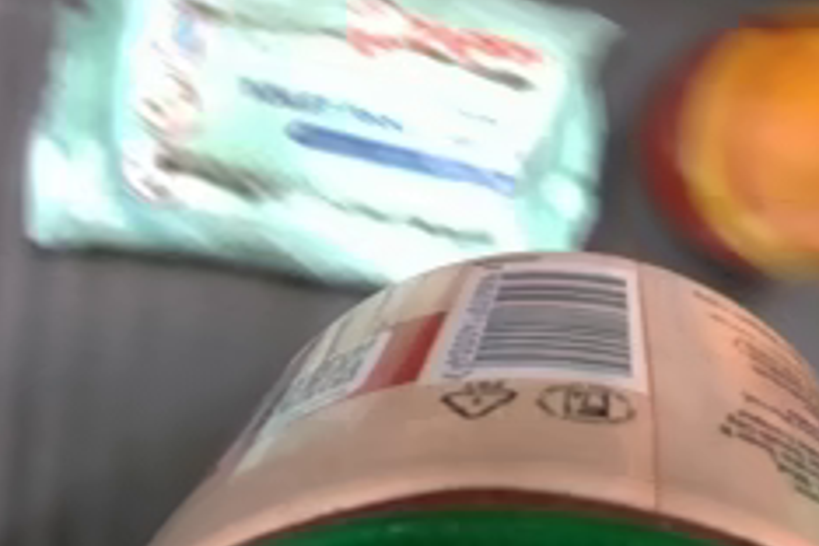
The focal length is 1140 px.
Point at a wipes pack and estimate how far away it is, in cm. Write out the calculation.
Position in the image: (323, 110)
Edges: (57, 48), (592, 203)
Size in the image = sqrt((592 - 57)**2 + (203 - 48)**2) = 557 px
Real size ~ 12.2 cm
Distance = focal length * real size / size in the image = 1140 * 12.2 / 557 = 25.0 cm
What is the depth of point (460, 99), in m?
0.250
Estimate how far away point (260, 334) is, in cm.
27.8
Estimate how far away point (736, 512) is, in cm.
7.3
